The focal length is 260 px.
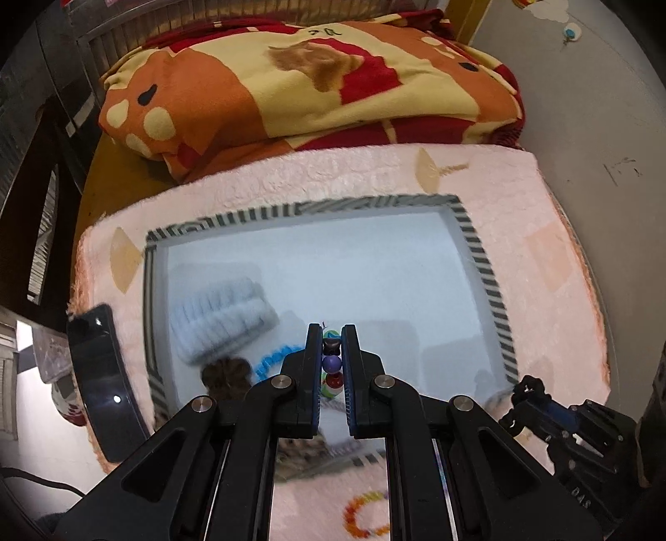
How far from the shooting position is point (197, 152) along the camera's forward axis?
0.211 m

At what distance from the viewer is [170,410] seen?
16.0 centimetres

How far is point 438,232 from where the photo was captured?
276 mm

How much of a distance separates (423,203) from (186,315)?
254 mm

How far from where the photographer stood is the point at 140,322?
19.5cm

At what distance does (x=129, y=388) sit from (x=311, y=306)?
198 mm

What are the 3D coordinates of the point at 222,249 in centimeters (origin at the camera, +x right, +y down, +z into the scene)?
(-10.2, -2.2, 22.9)

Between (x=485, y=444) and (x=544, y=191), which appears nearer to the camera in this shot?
(x=485, y=444)

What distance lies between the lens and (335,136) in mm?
272

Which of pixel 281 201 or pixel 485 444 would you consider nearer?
pixel 485 444

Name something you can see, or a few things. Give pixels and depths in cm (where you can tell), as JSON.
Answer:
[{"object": "multicoloured bead bracelet", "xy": [332, 363]}, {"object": "pink fluffy mat", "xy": [541, 258], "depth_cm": 30.4}, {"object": "orange bead ring", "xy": [366, 516]}]

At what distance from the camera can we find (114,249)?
201mm

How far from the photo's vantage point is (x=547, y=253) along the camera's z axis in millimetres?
311

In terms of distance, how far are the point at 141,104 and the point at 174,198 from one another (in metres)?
0.110

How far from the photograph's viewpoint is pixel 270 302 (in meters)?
0.220

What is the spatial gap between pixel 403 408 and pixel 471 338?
21.9cm

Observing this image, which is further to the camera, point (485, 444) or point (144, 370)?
point (144, 370)

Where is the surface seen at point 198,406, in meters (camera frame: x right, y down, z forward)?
(-0.040, 0.041, 0.063)
